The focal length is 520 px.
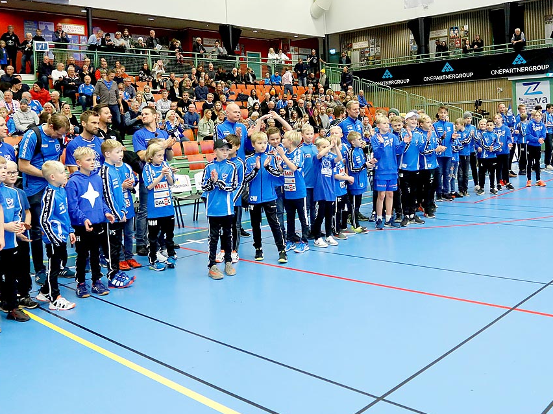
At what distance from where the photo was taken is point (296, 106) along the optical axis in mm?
17050

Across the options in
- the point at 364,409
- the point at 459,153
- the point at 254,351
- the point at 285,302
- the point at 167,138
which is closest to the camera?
the point at 364,409

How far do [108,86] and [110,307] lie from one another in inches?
375

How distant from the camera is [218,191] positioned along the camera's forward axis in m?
6.43

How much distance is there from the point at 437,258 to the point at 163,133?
5.26 meters

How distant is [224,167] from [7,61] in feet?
38.4

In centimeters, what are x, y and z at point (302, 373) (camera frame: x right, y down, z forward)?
(19, 112, 375)

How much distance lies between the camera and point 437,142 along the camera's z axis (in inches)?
392

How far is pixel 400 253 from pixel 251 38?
24225 millimetres

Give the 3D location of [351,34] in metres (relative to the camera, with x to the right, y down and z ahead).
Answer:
(4.64, -10.66, 30.75)

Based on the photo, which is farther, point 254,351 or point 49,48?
point 49,48

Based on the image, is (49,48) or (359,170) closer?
(359,170)

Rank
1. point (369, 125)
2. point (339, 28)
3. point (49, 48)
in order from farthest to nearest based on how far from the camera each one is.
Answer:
point (339, 28) > point (49, 48) > point (369, 125)

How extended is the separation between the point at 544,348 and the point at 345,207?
5.21 m

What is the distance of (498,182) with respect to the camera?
1298cm

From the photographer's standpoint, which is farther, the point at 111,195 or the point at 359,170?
the point at 359,170

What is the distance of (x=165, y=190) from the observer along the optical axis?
6974 millimetres

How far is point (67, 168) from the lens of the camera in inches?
252

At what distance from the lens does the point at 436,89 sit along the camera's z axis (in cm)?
2643

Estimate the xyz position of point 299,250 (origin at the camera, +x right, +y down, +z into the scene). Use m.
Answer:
(0.36, 0.59, 7.59)

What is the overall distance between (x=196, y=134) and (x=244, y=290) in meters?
9.61

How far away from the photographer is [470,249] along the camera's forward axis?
6.83 metres

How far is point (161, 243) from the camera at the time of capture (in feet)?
25.3
